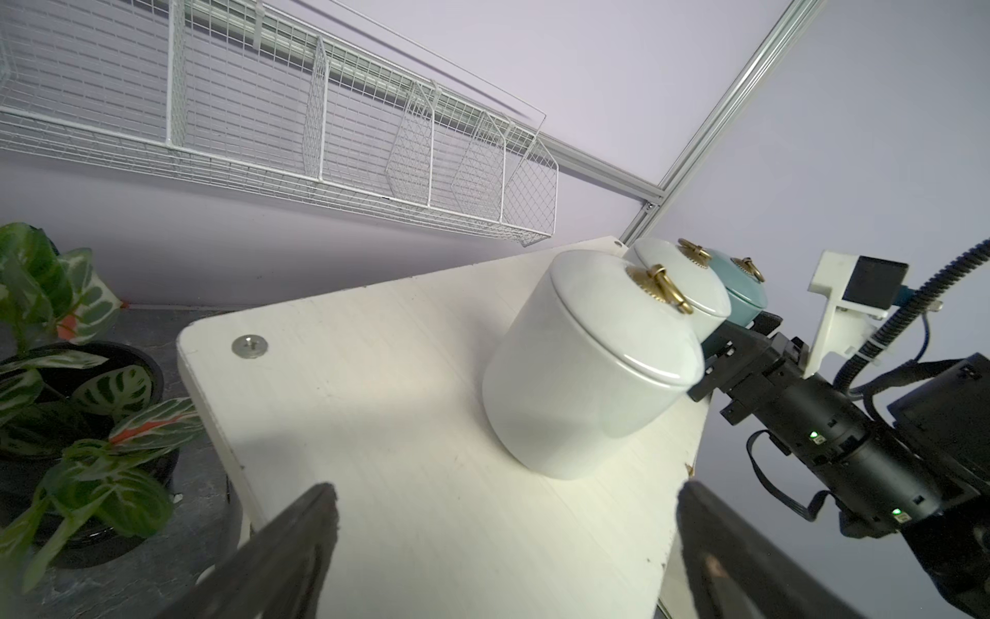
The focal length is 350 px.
Question: In the left-right direction, how far is the glossy black pot at (x=94, y=544) from the fingers? Answer in centimetres.
Answer: Left 33.4 cm.

Question: Tell me whether the jaws would still fall short of the glossy black pot at (x=94, y=544) once pushed 8 cm along their axis.
Answer: Yes.

Question: As viewed from the wrist camera, by how much is the glossy black pot at (x=94, y=544) above or below the gripper's line? Answer in centimetres.
Answer: Down 20.6 cm.

